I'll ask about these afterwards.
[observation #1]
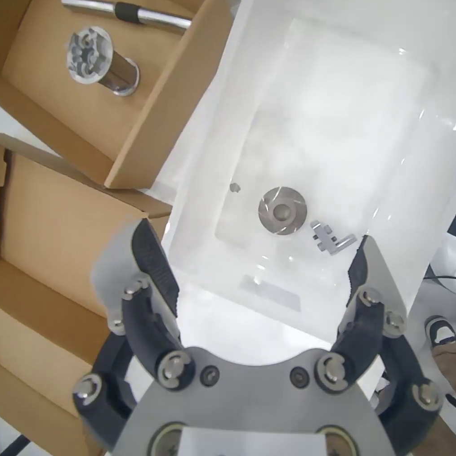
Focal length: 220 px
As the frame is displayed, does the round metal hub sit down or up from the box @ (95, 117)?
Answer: down
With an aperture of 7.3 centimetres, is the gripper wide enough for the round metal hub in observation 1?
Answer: yep
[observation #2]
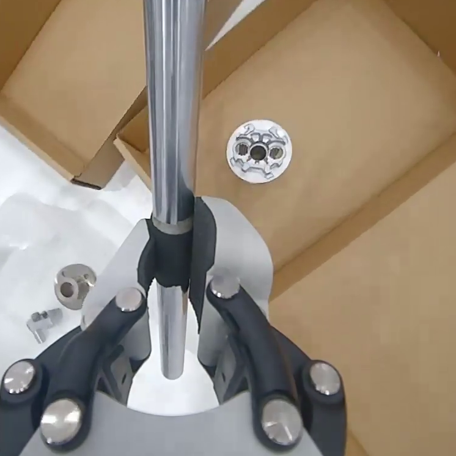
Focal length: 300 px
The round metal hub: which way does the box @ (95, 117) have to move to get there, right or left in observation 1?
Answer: right
